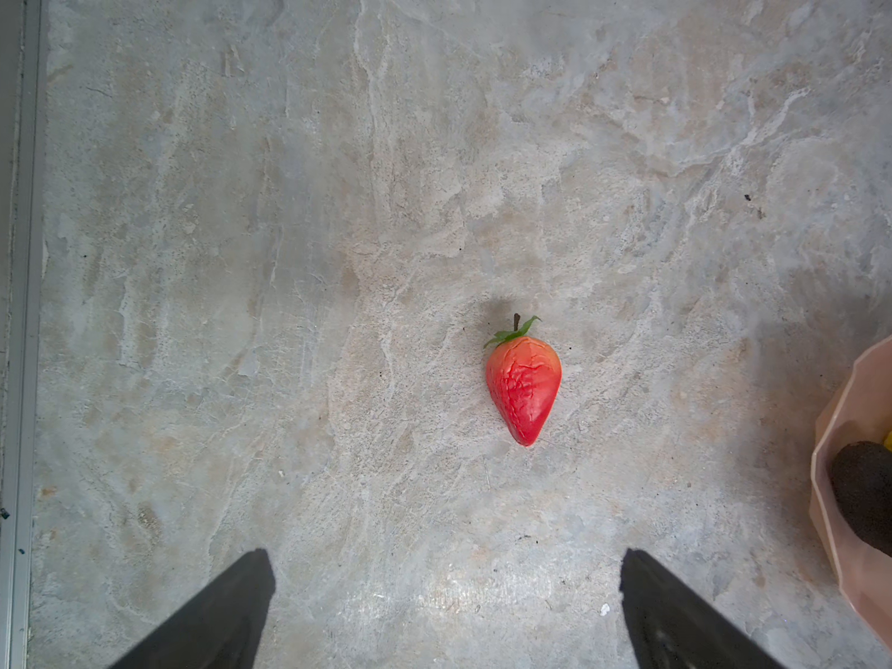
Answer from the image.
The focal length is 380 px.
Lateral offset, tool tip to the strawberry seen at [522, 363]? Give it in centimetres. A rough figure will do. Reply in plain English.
Looks like 5 cm right.
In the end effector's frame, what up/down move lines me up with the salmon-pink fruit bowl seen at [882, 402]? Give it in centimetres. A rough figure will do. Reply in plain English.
The gripper should go 10 cm down.
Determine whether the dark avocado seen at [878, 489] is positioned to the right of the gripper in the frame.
yep
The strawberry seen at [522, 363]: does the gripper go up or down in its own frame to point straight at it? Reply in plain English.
Go down.
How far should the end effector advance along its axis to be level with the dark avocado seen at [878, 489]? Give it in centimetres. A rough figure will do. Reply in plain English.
13 cm from the fingertips.
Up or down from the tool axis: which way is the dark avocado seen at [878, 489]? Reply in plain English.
The gripper should go down.
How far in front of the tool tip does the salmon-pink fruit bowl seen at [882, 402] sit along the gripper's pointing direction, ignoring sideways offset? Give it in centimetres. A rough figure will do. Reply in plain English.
I'd say 20 cm.
